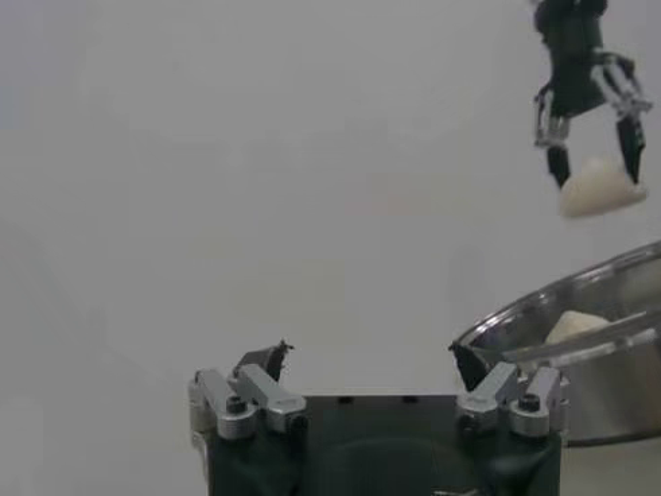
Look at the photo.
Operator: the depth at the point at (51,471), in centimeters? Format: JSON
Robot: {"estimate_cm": 62.0}
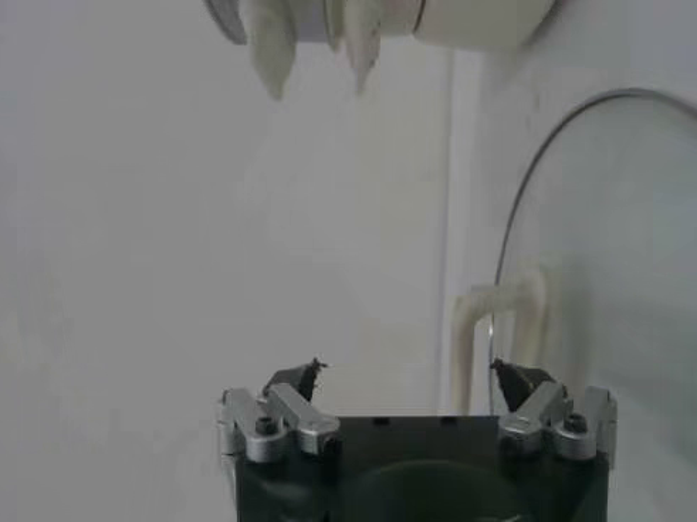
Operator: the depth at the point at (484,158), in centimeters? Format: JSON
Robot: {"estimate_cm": 45.4}
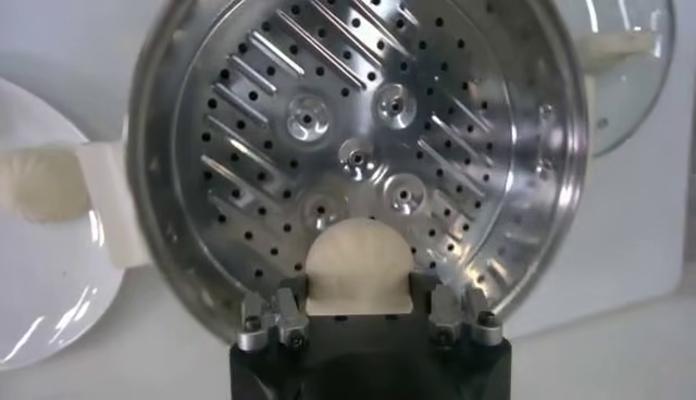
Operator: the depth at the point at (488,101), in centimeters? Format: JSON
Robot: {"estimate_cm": 30.4}
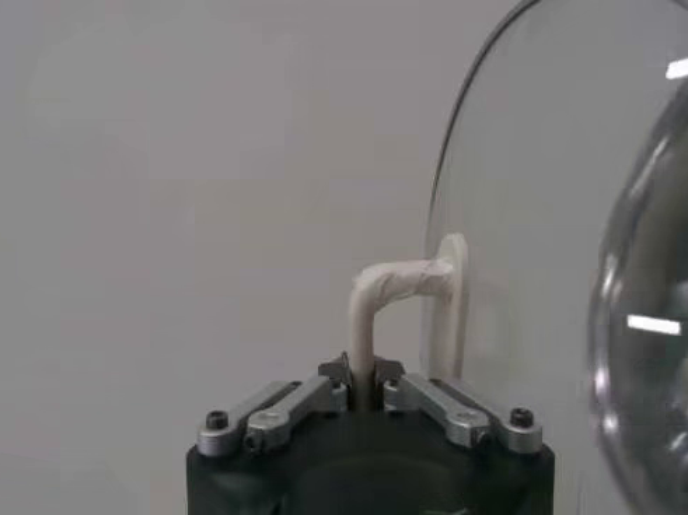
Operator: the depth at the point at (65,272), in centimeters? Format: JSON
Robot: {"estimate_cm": 50.4}
